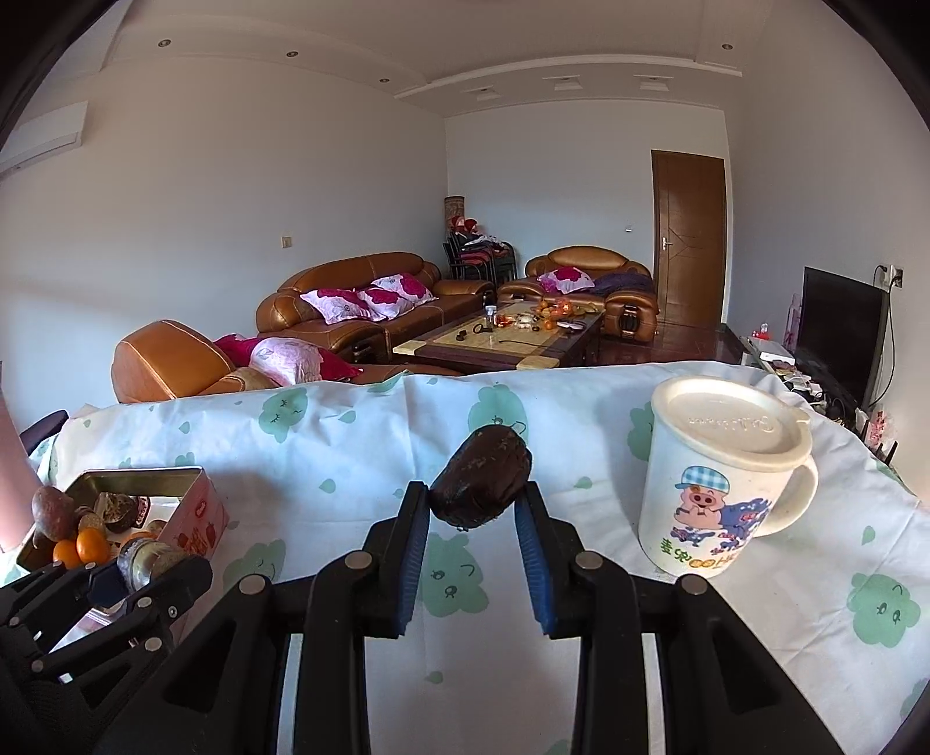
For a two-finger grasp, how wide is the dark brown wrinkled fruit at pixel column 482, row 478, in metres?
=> approximately 0.024m
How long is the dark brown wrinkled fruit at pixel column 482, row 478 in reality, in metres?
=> approximately 0.037m
